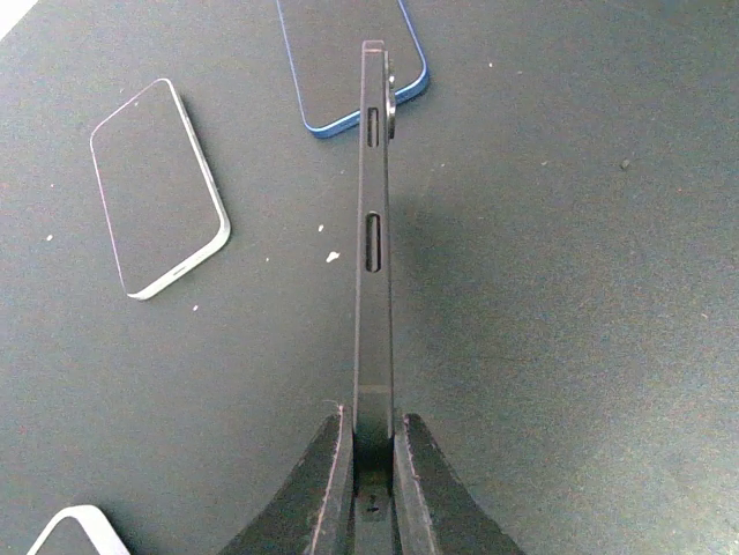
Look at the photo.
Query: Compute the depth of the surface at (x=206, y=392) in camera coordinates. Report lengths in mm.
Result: Close to 216 mm.
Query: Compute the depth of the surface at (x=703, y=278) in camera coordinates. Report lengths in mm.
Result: Close to 158 mm.
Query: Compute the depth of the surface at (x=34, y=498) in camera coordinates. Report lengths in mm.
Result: Close to 231 mm.
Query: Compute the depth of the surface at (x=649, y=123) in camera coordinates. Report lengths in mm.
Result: Close to 184 mm.
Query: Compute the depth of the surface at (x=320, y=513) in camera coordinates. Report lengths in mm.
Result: Close to 59 mm.
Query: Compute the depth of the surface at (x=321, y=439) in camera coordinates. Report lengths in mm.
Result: Close to 80 mm.
